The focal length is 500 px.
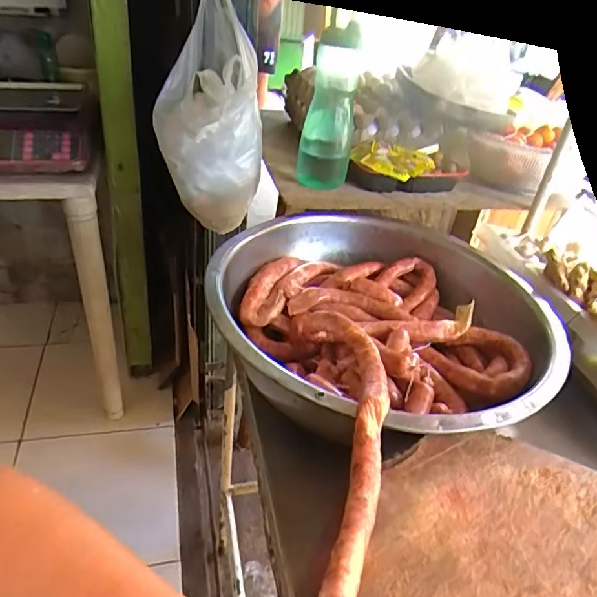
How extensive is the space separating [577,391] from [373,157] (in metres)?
0.493

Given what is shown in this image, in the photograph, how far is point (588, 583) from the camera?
0.402 metres

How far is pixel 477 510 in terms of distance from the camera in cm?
44.6

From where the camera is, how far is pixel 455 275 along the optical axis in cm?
84.1

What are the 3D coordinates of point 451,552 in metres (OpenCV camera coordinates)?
(0.125, 0.207, 0.411)

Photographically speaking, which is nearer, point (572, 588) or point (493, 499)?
point (572, 588)

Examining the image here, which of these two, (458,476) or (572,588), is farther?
(458,476)

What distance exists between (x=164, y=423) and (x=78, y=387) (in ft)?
0.894

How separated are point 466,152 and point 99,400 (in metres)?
1.173

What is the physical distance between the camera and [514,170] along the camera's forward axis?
0.930m

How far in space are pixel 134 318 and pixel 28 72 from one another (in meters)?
0.647

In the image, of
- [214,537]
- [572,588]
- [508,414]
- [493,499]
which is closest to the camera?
[572,588]

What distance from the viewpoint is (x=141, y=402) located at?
146.4 centimetres

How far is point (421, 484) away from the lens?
1.511 ft

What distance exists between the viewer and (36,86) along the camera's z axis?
3.690 feet

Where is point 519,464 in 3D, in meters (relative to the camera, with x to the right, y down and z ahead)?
(0.217, 0.164, 0.497)

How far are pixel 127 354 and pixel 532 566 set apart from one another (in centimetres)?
124.6

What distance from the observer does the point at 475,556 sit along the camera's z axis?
0.410m

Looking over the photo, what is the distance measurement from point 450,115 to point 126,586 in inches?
34.37

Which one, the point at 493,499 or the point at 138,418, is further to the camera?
the point at 138,418

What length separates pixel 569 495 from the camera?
469mm

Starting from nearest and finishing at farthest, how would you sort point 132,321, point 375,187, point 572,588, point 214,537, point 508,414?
1. point 572,588
2. point 508,414
3. point 375,187
4. point 214,537
5. point 132,321

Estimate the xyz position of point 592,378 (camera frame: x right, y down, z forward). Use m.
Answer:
(0.401, 0.109, 0.688)
